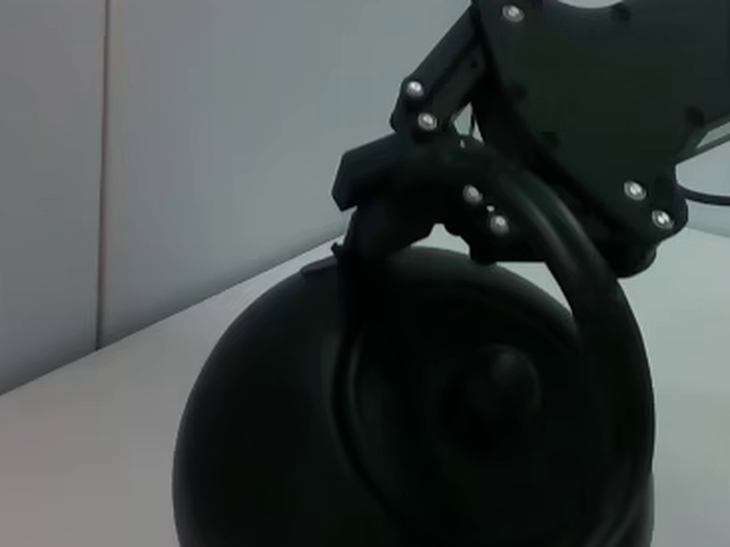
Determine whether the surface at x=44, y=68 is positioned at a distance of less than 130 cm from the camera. Yes.
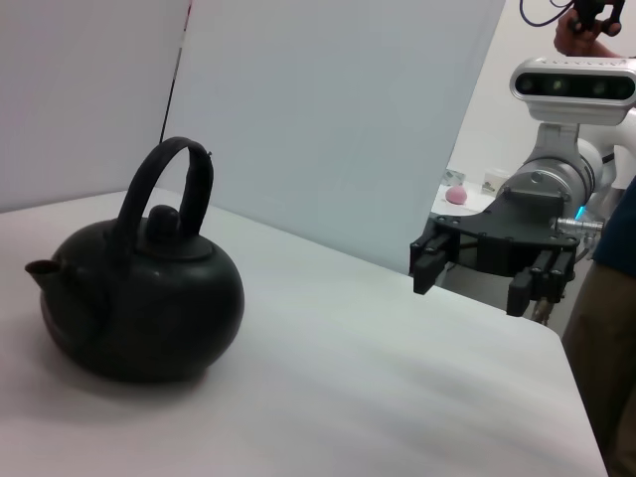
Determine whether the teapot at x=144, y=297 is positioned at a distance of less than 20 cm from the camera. No.
